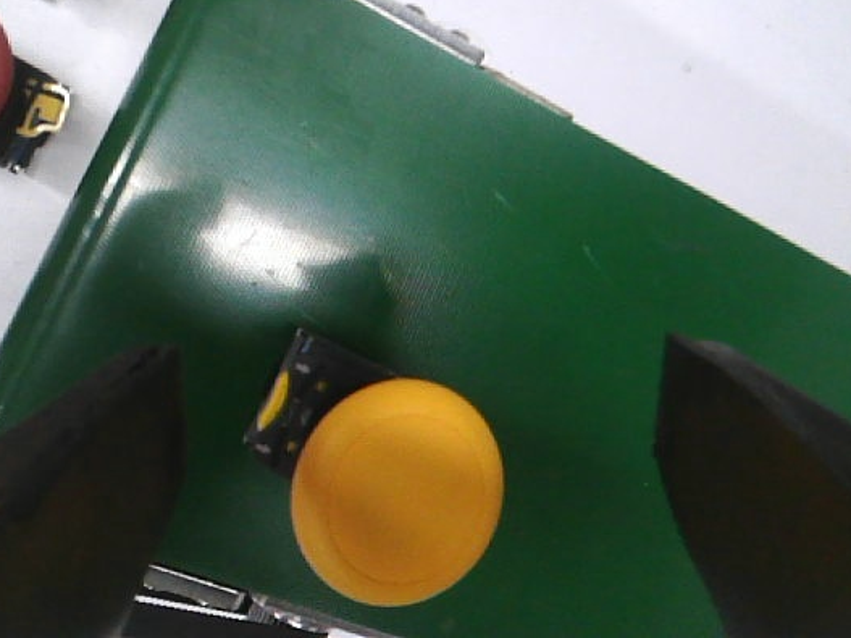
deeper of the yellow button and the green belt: The green belt.
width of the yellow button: 40 mm.
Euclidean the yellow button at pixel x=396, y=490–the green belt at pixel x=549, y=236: 100 mm.
